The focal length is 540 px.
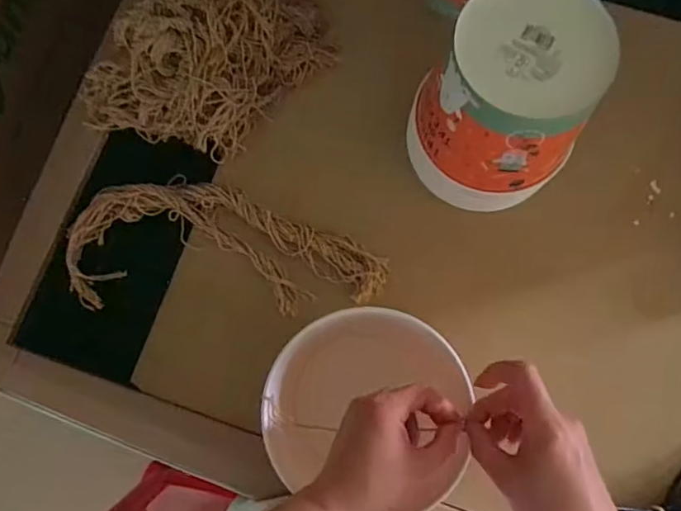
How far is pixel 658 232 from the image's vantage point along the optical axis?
0.580 metres

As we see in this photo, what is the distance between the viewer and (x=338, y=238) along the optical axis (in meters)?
0.573

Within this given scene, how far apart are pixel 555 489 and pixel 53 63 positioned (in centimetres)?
83.5

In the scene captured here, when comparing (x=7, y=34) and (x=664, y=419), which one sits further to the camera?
(x=7, y=34)

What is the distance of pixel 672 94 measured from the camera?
23.41 inches

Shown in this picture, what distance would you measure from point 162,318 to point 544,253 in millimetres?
439

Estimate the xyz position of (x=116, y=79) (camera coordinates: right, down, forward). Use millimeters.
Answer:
(-248, -195, 588)

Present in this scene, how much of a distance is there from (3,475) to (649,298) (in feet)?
4.432

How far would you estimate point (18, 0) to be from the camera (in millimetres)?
695

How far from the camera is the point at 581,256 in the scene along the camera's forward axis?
0.611 metres

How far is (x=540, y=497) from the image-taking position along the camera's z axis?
34.1cm

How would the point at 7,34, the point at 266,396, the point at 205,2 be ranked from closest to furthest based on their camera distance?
the point at 266,396 < the point at 205,2 < the point at 7,34

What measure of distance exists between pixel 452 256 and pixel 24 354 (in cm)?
49.5

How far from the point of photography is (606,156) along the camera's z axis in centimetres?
60.6

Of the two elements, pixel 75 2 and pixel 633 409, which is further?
pixel 75 2

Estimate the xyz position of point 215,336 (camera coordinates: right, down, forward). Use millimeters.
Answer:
(-138, 89, 593)

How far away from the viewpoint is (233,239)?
1.887 ft

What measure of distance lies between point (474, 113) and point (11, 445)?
1292 mm

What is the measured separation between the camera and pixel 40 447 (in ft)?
4.163

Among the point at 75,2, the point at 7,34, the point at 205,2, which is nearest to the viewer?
the point at 205,2

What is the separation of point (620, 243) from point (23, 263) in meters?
0.657

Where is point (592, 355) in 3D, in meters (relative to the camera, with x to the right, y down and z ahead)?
(0.277, 0.110, 0.593)

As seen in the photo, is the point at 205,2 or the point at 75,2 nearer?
the point at 205,2
